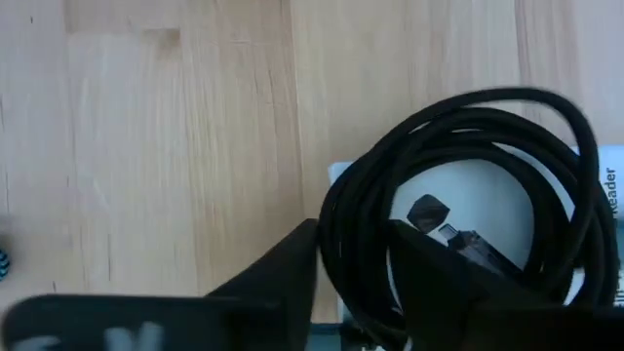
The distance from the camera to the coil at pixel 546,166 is 11.2 centimetres.
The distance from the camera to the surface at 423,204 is 11.4 centimetres.
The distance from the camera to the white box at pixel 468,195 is 11.5 centimetres.
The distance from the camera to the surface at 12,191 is 13.0 centimetres.
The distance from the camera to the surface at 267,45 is 13.2 centimetres.
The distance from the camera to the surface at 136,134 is 13.1 centimetres.
